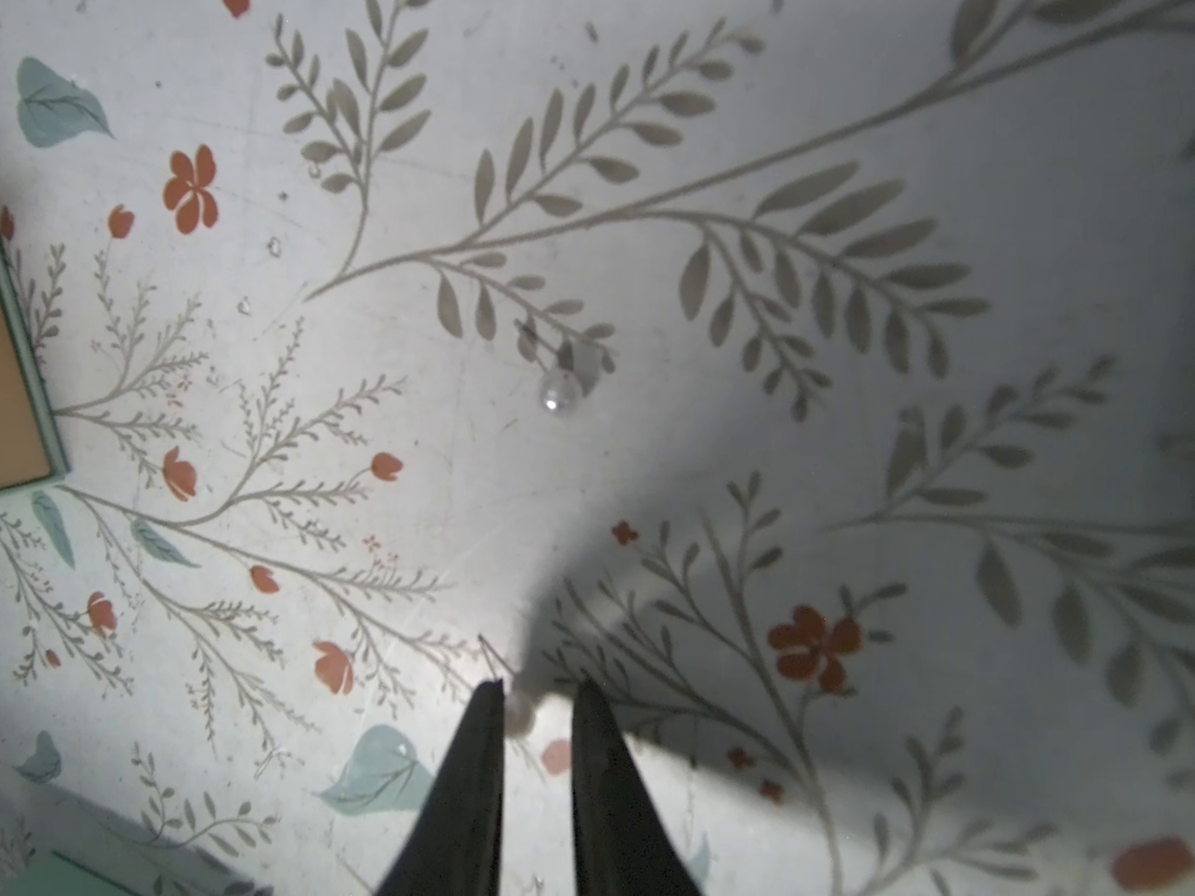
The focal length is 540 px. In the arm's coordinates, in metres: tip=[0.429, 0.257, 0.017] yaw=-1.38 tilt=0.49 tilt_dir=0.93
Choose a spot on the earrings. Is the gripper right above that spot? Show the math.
Earrings: at (519, 714)
Where the gripper would land: (556, 695)
Gap right in the picture: about -0.007 m
Gap up in the picture: about -0.006 m
Picture right, in the arm's axes = (cos(yaw), sin(yaw)) = (cos(-1.38), sin(-1.38)) = (0.190, -0.982)
Picture up, in the arm's axes = (-sin(yaw), cos(yaw)) = (0.982, 0.190)
Move = gap right * picture right + gap up * picture up = -0.007 * (0.190, -0.982) + (-0.006) * (0.982, 0.190) = (-0.007, 0.006) m
Target = tip + move = (0.429, 0.257) + (-0.007, 0.006) = (0.422, 0.263) m
Length of the move = sqrt((-0.007)^2 + 0.006^2) = 0.009 m
Lined up (within 0.02 m)? 0.009 < 0.02, so yes
